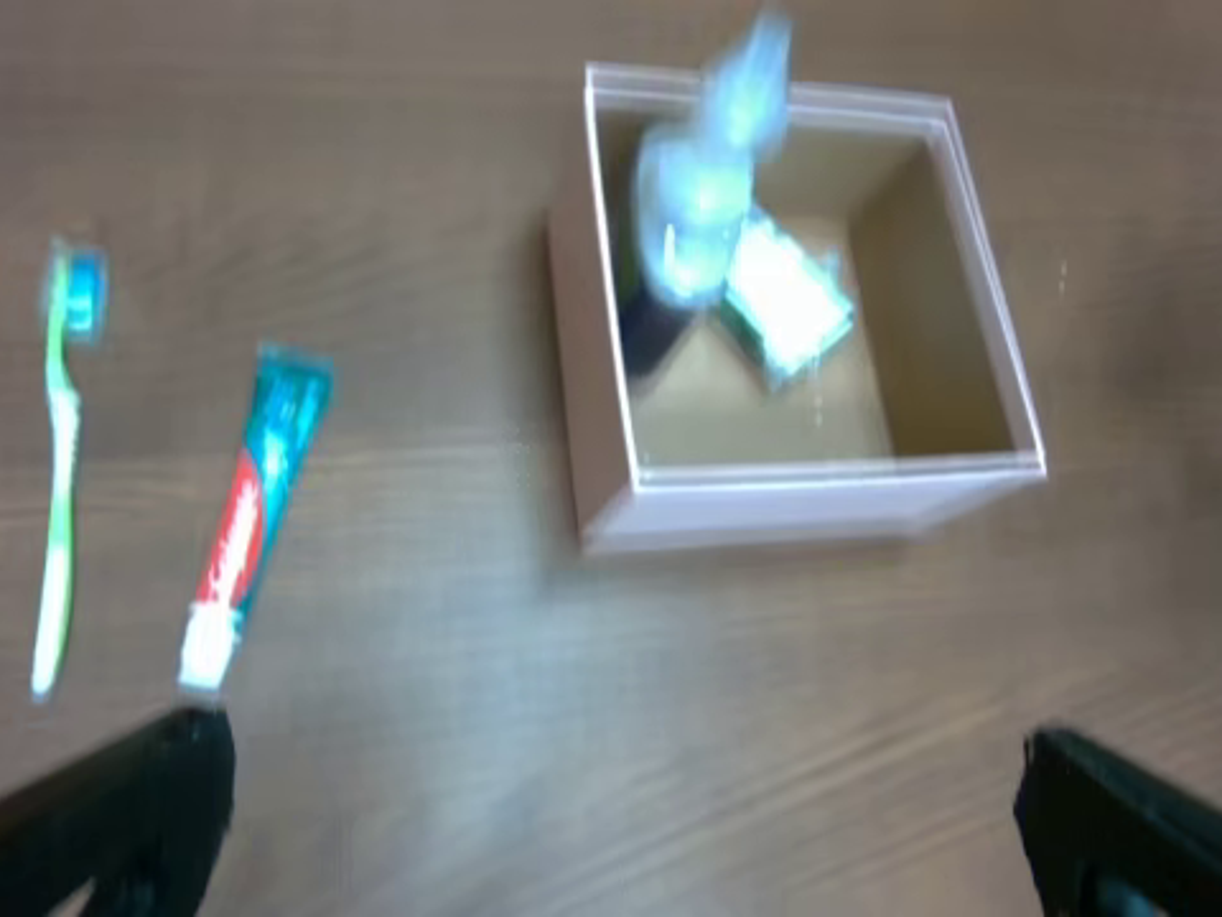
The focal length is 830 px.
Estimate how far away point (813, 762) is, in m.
0.40
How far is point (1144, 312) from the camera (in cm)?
54.1
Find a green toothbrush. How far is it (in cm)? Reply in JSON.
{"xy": [72, 289], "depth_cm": 37.0}
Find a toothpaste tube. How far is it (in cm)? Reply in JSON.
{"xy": [294, 378], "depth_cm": 38.3}
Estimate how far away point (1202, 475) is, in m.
0.51
